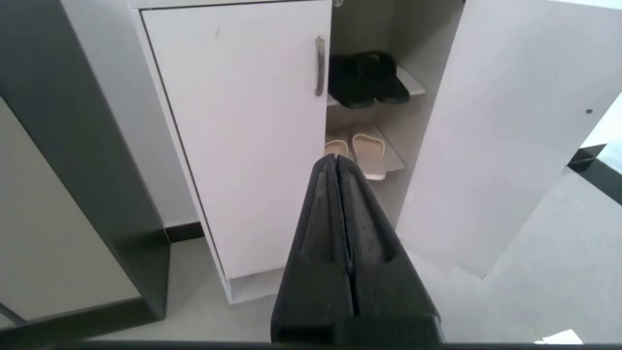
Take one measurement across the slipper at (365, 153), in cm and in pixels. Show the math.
True size ~ 7.4 cm
Opposite edges: (354, 153), (383, 153)
Size in pixels = 383 - 354 = 29 px
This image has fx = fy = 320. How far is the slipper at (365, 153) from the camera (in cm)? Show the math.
Distance = focal length * true size / size in pixels = 320 * 7.4 / 29 = 81.7 cm
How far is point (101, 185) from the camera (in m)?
0.604
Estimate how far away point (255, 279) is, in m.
0.917
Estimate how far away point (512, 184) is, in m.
0.625
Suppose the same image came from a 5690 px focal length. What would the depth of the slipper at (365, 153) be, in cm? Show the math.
Distance = focal length * true size / size in pixels = 5690 * 7.4 / 29 = 1451.9 cm
